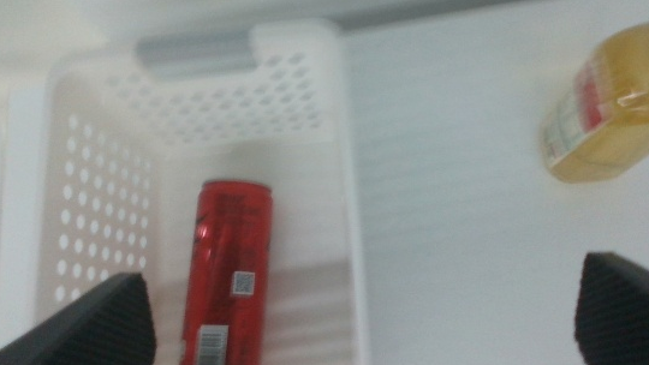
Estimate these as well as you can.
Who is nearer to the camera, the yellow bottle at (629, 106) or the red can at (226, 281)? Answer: The yellow bottle
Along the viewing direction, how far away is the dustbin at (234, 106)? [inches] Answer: Approximately 15.6 in
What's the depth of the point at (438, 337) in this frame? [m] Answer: Approximately 0.407 m
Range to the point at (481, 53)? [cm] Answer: Approximately 46.8 cm
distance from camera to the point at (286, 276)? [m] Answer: Approximately 0.419 m
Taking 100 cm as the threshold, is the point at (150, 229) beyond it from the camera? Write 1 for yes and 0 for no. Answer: 0
